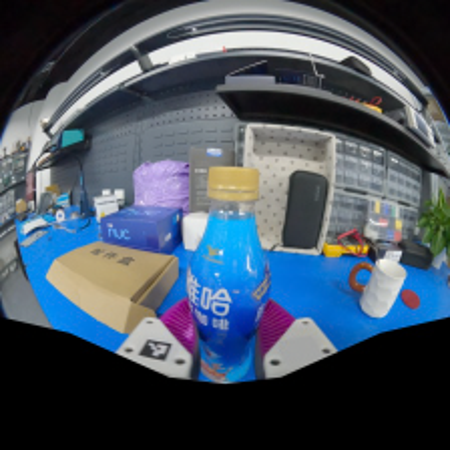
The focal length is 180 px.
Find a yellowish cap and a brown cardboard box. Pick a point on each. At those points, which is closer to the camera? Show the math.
Yellowish cap: pixel (234, 187), depth ≈ 8.2 cm
Brown cardboard box: pixel (111, 282), depth ≈ 21.1 cm
Depths: 8.2 < 21.1
Answer: yellowish cap
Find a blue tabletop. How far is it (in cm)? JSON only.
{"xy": [302, 272], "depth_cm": 38.1}
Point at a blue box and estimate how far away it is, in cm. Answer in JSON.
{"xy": [141, 228], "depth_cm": 37.7}
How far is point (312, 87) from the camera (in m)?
0.424
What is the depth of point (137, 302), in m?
0.201
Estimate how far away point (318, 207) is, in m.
0.427
